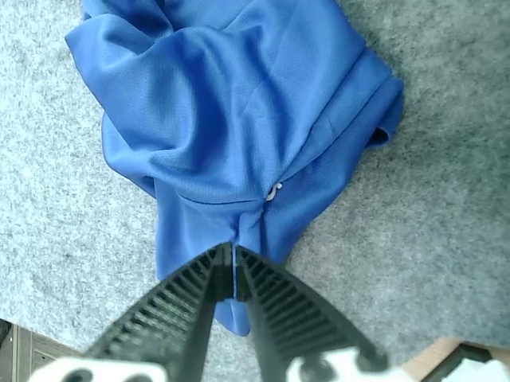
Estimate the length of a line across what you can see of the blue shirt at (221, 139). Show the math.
True span ≈ 16.3 cm
Opposite edges: (102, 139), (390, 139)
Apparent span = 390 - 102 = 288 px
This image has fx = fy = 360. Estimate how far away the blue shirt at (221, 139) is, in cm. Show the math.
Distance from the camera = focal length · true span / apparent span = 360 · 16.3 / 288 = 20.4 cm
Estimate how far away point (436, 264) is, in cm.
19.3
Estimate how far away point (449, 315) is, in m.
0.19
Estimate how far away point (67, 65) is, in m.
0.28
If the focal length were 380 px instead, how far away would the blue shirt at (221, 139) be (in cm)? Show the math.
Distance from the camera = focal length · true span / apparent span = 380 · 16.3 / 288 = 21.5 cm
